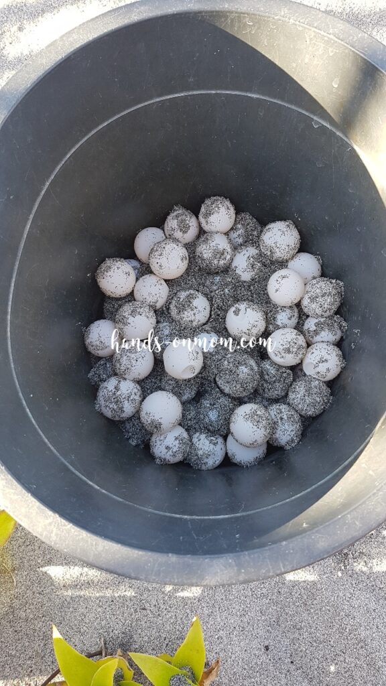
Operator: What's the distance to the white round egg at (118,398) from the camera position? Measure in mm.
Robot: about 732 millimetres
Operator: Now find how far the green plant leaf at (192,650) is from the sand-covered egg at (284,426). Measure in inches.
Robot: about 8 inches
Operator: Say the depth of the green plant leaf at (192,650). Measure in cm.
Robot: about 66 centimetres
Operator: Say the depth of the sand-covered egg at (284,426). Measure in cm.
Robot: about 73 centimetres
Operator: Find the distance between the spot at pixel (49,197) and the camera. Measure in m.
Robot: about 0.70 metres
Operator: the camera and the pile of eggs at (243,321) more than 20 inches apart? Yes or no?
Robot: yes
